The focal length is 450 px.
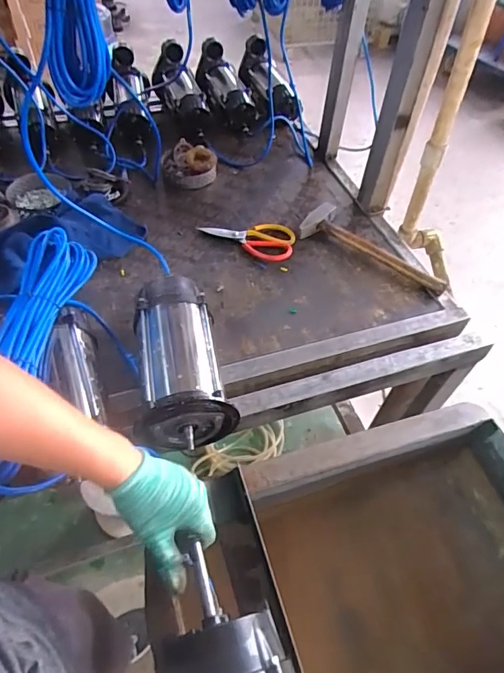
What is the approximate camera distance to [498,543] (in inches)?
28.74

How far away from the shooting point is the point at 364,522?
0.77m

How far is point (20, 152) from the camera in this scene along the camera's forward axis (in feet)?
3.55

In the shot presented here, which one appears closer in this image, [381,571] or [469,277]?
[381,571]

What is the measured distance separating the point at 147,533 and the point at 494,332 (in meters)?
1.91

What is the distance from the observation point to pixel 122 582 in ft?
4.03

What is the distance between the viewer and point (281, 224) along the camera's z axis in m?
0.98

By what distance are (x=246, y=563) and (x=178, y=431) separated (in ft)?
0.63

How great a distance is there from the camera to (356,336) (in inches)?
31.88

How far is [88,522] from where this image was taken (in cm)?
136.1

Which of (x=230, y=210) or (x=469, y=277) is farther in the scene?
(x=469, y=277)

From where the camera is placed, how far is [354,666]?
2.226ft

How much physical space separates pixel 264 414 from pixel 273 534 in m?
0.22

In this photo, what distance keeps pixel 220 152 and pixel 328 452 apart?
84.8 cm

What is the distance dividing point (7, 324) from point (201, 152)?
68.5cm

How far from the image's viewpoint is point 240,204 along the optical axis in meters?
1.04

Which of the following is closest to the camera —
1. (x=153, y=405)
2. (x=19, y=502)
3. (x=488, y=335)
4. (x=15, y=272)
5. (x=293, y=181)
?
(x=153, y=405)

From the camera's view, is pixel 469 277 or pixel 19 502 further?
pixel 469 277

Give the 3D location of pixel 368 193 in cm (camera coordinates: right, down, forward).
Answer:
(26.1, -31.9, 99.8)

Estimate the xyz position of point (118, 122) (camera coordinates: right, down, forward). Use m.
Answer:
(-0.337, -0.539, 1.124)

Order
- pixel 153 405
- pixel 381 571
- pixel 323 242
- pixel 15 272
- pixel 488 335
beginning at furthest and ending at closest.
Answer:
pixel 488 335, pixel 323 242, pixel 15 272, pixel 381 571, pixel 153 405

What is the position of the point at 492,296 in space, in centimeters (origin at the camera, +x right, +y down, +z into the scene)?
(108.2, -18.0, 200.4)

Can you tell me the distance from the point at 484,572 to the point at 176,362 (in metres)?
0.60
